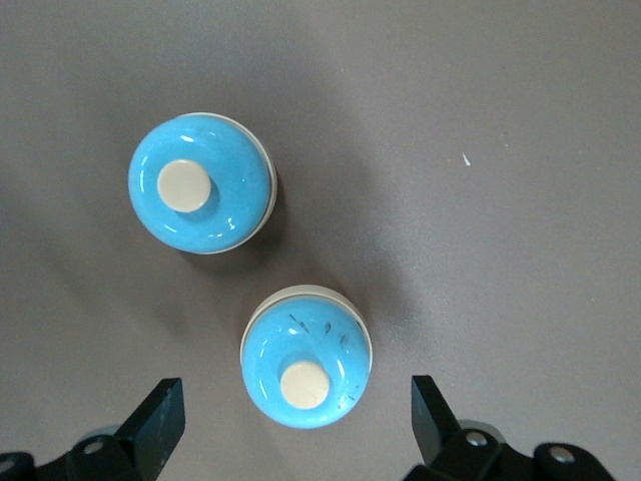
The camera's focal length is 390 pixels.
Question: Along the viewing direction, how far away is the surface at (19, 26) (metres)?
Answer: ~0.176m

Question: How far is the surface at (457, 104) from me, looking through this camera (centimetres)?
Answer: ~18.4cm

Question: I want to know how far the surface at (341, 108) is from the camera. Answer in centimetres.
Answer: ~18.3cm

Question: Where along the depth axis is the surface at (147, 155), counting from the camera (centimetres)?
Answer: ~15.1cm

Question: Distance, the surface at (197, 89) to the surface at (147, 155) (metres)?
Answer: ~0.049m

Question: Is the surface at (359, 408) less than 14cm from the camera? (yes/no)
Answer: no

